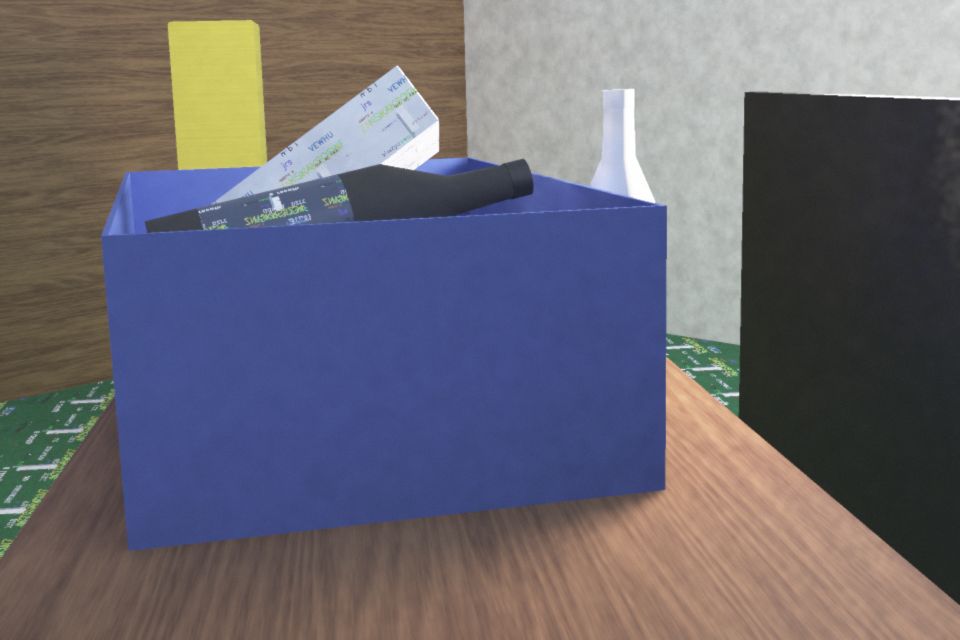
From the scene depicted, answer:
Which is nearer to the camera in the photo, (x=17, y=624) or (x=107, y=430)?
(x=17, y=624)

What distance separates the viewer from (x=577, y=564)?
0.81 m

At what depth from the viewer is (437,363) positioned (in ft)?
2.89

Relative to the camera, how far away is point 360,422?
0.87 metres

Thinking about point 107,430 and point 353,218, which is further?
point 107,430

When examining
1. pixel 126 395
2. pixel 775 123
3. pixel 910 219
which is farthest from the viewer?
pixel 775 123

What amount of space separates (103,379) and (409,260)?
131.93 inches

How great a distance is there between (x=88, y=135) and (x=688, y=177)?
2022 mm

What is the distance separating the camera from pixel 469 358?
0.89 m

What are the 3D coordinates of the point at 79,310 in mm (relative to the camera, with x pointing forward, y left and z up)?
(3899, 1276, 30)

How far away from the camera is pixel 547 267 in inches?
34.92

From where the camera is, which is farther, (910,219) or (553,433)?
(910,219)

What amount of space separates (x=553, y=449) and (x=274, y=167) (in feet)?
1.20

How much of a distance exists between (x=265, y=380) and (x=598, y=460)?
10.18 inches

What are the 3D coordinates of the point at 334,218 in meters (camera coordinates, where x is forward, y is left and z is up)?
(0.923, 0.110, 0.077)

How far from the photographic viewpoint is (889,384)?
1206 mm

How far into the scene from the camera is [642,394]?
92.5 cm

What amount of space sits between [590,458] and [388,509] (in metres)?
0.16

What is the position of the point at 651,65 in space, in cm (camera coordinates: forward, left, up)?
(434.6, -60.9, 90.4)

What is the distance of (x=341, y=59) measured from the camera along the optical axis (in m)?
4.53

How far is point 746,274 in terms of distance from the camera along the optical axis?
5.318ft

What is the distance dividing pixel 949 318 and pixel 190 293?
2.168ft

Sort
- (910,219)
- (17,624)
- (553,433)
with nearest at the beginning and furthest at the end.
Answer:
(17,624) < (553,433) < (910,219)
